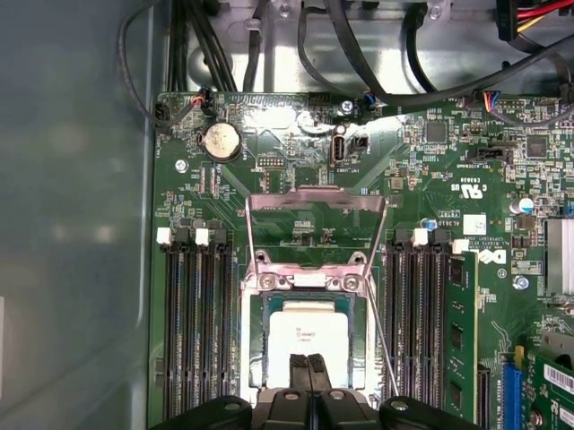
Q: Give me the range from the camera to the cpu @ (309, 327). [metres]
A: About 0.192 metres
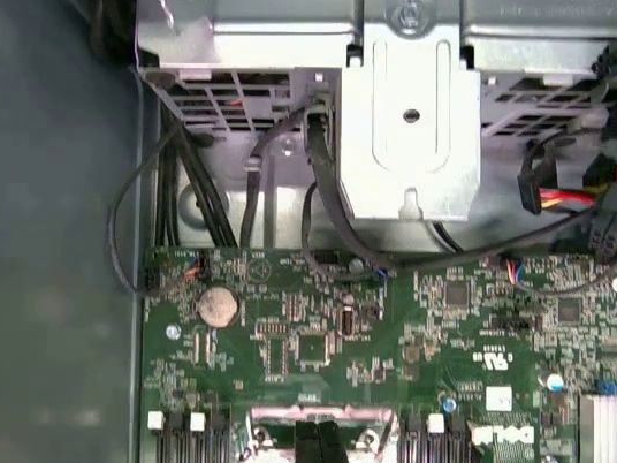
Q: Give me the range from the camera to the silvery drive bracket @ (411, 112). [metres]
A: About 0.160 metres
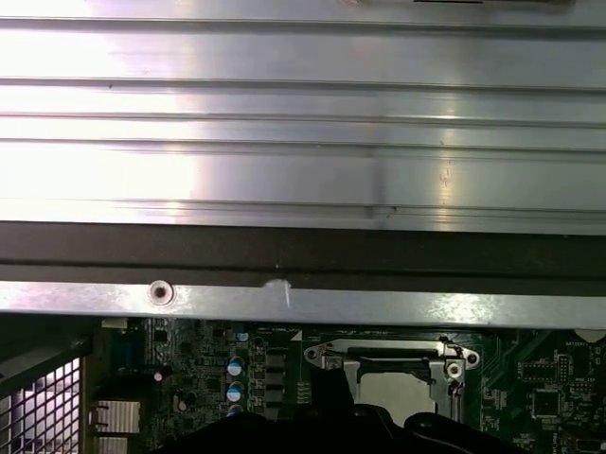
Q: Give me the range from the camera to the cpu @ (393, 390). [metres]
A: About 0.212 metres
